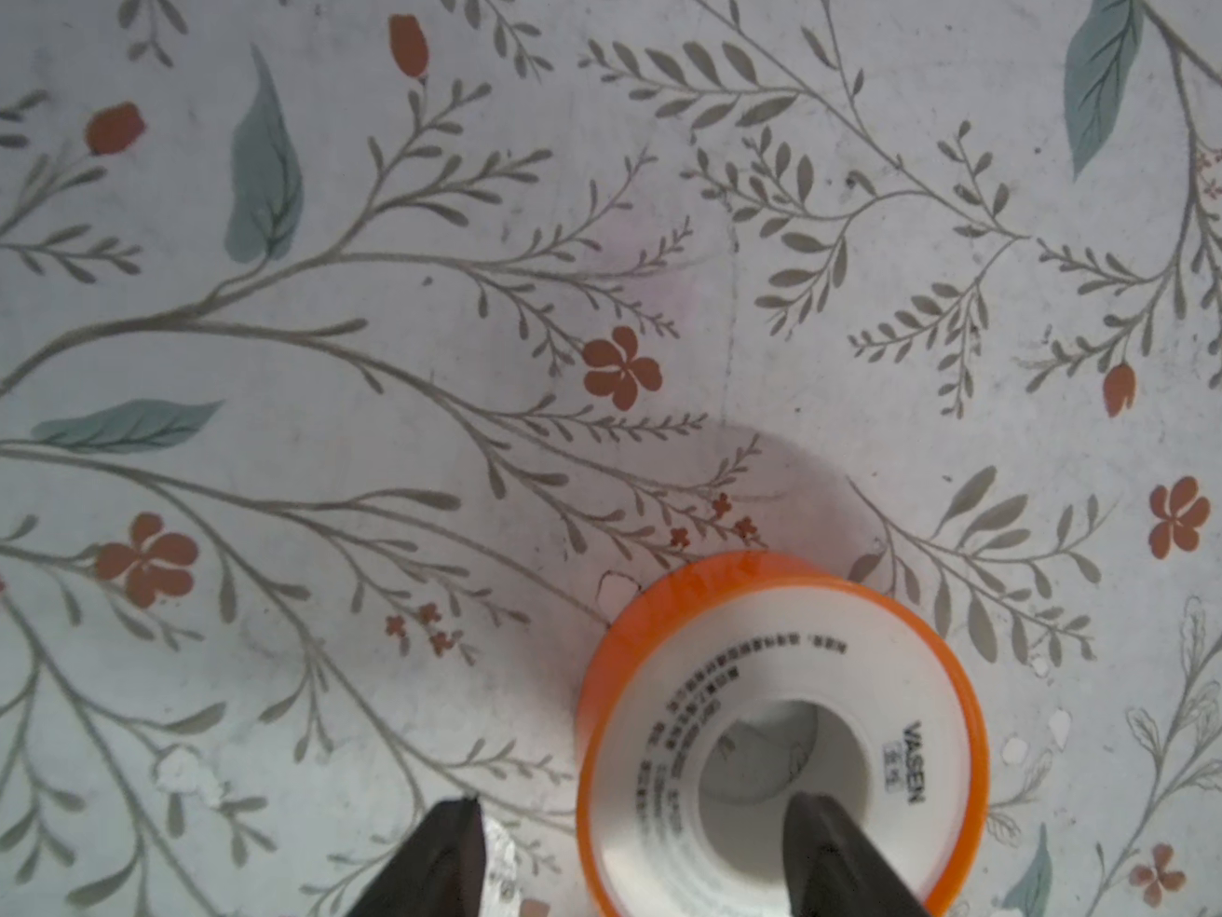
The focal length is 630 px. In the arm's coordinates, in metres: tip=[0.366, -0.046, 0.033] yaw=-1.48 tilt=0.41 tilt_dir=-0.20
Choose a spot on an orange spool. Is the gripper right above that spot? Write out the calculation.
Orange spool: pixel (746, 628)
Spot straight below the gripper: (648, 805)
Offset right in the image ≈ 0.016 m
Offset up in the image ≈ 0.027 m
Image right, in the arm's axes = (cos(yaw), sin(yaw)) = (cos(-1.48), sin(-1.48)) = (0.091, -0.996)
Image up, in the arm's axes = (-sin(yaw), cos(yaw)) = (0.996, 0.091)
Move = offset right × image right + offset up × image up = 0.016 × (0.091, -0.996) + 0.027 × (0.996, 0.091) = (0.028, -0.013) m
New position = tip + move = (0.366, -0.046) + (0.028, -0.013) = (0.394, -0.059) m
Length of the move = √(0.028² + (-0.013)²) = 0.031 m
Lined up (within 0.02 m)? 0.031 ≥ 0.02, so no
